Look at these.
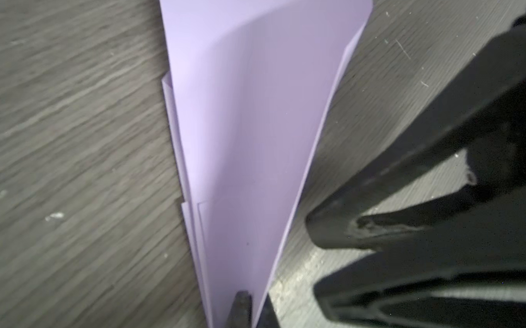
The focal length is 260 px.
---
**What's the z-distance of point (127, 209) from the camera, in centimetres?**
8.7 cm from the camera.

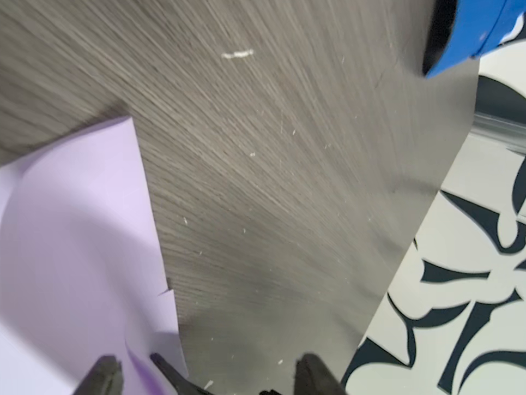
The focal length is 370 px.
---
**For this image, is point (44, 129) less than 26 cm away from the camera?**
Yep

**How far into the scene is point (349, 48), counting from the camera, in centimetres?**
Around 26.5 cm.

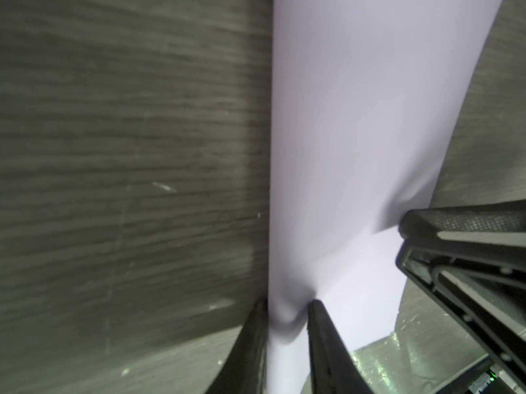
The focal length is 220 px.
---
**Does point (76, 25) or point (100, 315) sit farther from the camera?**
Point (100, 315) is further away.

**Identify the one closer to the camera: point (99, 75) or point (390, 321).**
I'd say point (99, 75).

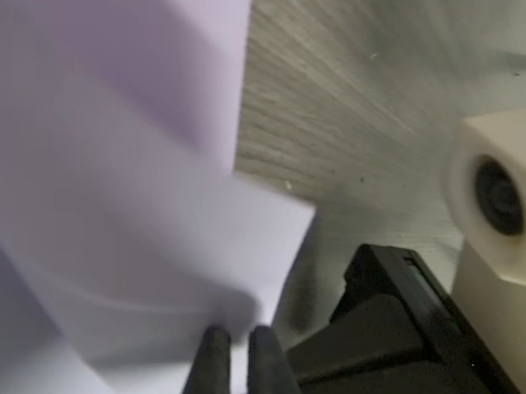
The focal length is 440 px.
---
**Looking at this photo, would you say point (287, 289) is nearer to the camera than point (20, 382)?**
Nope

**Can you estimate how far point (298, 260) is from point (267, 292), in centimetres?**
roughly 5.1 cm

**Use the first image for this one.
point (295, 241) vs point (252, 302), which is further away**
Point (295, 241) is further away.

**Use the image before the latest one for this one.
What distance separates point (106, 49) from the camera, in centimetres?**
Close to 4.8 cm.

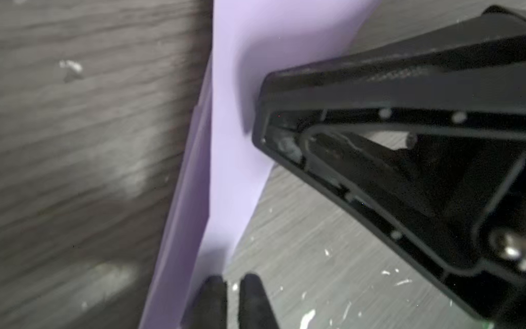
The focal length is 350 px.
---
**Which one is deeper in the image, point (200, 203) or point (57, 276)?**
The more distant is point (200, 203).

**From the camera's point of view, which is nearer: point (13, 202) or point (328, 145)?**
The nearer one is point (13, 202).

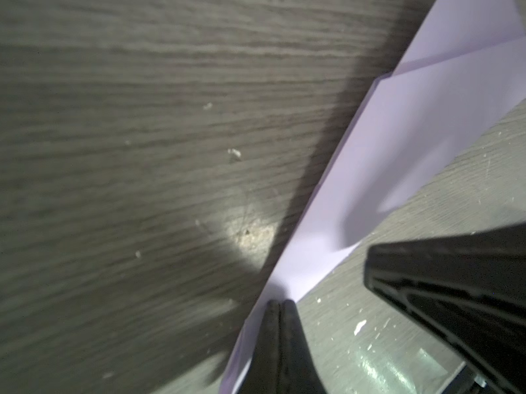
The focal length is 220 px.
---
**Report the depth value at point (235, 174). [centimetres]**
Close to 7.3 cm.

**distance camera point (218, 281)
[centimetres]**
8.3 cm.

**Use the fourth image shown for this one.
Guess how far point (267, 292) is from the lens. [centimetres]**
Estimated at 12.0 cm.

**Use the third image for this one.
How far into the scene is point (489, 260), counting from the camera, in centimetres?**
Somewhere near 6.8 cm.

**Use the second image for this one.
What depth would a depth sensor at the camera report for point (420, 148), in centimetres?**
Roughly 53.7 cm.

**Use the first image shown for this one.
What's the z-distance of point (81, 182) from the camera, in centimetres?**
Around 8.2 cm.

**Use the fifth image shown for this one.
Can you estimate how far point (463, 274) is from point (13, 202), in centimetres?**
Roughly 10.8 cm in a straight line.

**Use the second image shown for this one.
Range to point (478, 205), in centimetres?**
I'd estimate 81.0 cm.

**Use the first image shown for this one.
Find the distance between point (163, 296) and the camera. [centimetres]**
About 8.7 cm.

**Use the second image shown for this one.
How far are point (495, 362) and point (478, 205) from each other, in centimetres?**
26.7 cm or so.

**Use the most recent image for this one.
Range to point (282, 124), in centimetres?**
Looks like 7.5 cm.

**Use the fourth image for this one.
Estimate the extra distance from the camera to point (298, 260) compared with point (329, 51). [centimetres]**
By about 4.0 cm.

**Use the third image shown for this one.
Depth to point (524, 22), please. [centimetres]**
That's 7.7 cm.

